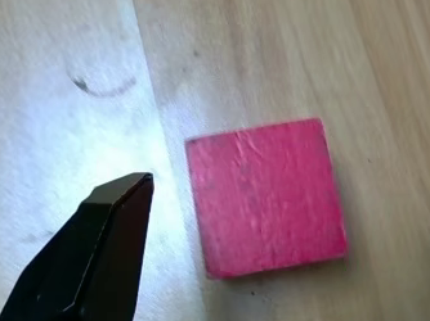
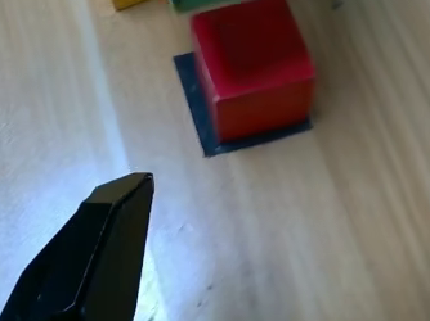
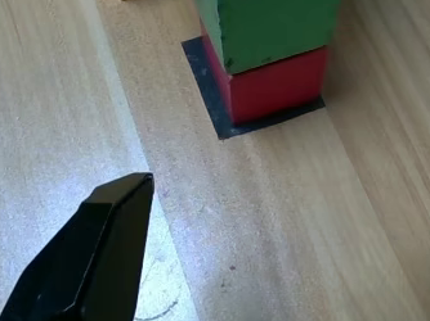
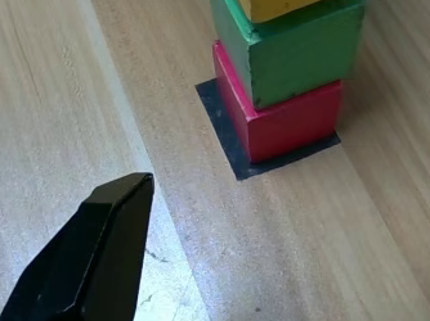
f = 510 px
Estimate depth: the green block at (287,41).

approximately 160 mm

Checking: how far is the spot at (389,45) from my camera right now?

approximately 240 mm

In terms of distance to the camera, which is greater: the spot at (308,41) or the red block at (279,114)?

the red block at (279,114)

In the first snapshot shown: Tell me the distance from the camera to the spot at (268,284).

approximately 167 mm

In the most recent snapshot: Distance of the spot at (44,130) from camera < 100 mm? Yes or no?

no

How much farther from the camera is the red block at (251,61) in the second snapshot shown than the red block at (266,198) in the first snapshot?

50 mm

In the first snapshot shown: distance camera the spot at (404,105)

approximately 177 mm

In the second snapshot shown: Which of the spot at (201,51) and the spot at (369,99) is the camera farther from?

the spot at (369,99)

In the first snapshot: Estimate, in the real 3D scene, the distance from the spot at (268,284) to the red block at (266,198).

approximately 41 mm

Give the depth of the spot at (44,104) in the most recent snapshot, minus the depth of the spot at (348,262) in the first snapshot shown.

77 mm

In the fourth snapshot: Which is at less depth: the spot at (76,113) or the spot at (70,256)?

the spot at (70,256)

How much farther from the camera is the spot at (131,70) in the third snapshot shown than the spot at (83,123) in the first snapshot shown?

47 mm

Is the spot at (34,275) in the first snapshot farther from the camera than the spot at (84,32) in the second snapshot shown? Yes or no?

no

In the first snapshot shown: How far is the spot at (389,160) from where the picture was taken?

approximately 173 mm

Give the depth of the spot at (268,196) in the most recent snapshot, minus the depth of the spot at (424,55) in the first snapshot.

32 mm

